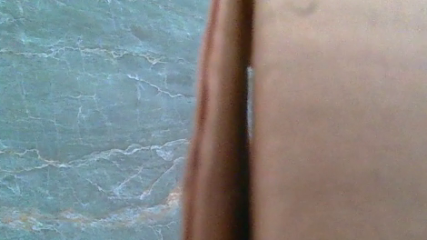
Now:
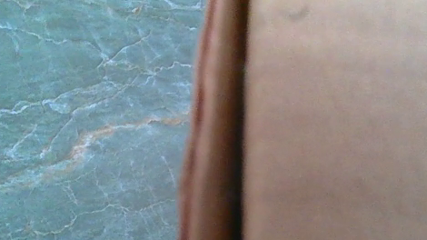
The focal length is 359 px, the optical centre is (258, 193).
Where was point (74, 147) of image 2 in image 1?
[171, 194]
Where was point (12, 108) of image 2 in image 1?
[125, 149]
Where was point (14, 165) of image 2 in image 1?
[117, 202]
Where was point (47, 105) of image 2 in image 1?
[154, 151]
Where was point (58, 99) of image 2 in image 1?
[164, 146]
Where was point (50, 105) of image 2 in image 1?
[157, 151]
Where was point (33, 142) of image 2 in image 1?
[136, 183]
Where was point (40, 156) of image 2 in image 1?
[140, 198]
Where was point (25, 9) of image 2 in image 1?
[152, 64]
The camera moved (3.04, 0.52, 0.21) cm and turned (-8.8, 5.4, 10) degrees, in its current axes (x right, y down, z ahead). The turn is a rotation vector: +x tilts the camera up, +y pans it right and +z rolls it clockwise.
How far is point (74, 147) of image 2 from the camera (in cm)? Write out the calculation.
Match in image 1: (171, 194)
Lens distortion: small
Without the rotation = (171, 194) rotated by (8.8, -5.4, -10) degrees = (130, 157)
Disparity in x = 130 − 74 = 56 px
Pixels from centre = 130 − 258 = -128 px
Depth = (focal length × move right − pixels from centre × move ahead) / disparity = (359 × 3.04 − (-128) × 0.21) / 56 = (1091.36 − (-26.88)) / 56 = 1118.24 / 56 = 20.0 cm
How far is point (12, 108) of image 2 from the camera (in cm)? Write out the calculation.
Match in image 1: (125, 149)
Lens distortion: small
Without the rotation = (125, 149) rotated by (8.8, -5.4, -10) degrees = (70, 118)
Disparity in x = 70 − 12 = 58 px
Pixels from centre = 70 − 258 = -188 px
Depth = (focal length × move right − pixels from centre × move ahead) / disparity = (359 × 3.04 − (-188) × 0.21) / 58 = (1091.36 − (-39.48)) / 58 = 1130.84 / 58 = 19.5 cm
